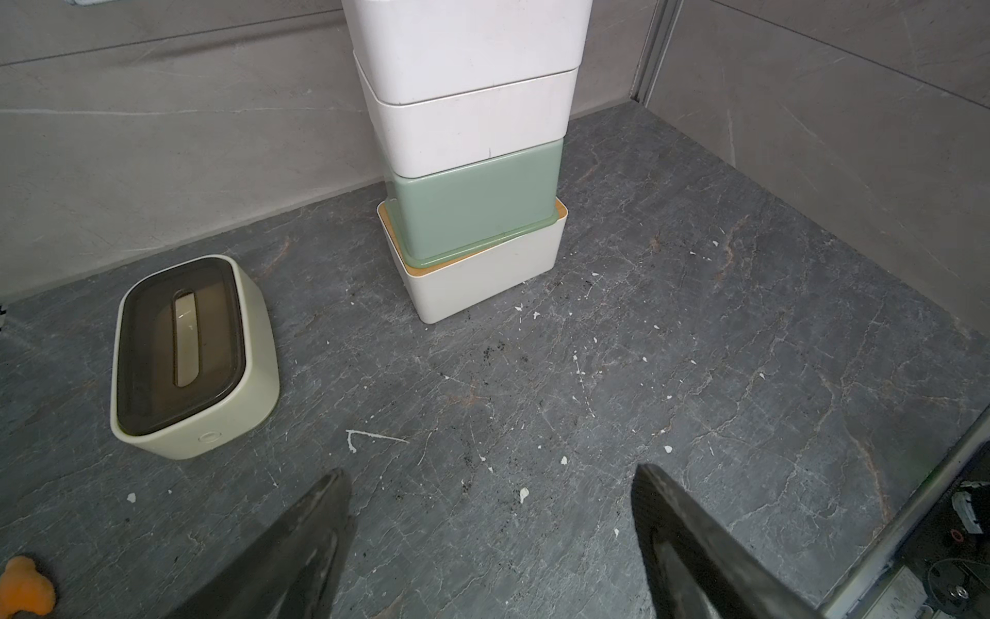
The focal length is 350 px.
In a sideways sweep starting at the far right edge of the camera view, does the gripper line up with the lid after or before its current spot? after
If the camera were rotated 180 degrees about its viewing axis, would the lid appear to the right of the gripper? yes
